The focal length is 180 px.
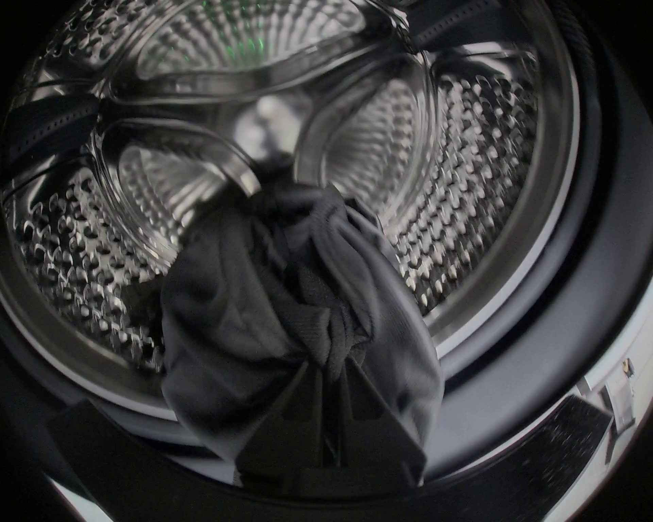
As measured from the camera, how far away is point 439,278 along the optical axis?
0.727 feet

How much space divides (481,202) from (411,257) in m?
0.136

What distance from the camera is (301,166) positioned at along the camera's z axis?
19.3cm

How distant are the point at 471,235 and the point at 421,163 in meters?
0.154

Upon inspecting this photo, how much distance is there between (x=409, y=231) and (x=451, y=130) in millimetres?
180

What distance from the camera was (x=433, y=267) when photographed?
0.773 feet

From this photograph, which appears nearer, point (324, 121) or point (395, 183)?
point (324, 121)

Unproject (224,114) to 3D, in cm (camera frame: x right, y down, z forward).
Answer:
(-10.6, -15.4, 13.6)

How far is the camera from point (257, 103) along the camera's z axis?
0.138 metres

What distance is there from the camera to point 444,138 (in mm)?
209

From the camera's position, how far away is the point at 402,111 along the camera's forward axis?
0.695ft

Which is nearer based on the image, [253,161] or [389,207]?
[253,161]

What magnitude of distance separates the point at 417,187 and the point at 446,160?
71mm

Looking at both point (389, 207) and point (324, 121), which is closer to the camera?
point (324, 121)

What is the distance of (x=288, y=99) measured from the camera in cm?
14.4

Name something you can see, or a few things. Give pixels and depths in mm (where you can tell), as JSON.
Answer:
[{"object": "perforated steel drum", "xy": [476, 170], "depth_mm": 173}, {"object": "bunched dark grey cloth garment", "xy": [272, 306]}]

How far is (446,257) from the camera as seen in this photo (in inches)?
8.69

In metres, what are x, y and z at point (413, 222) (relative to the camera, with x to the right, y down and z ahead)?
(0.154, -0.067, 0.288)
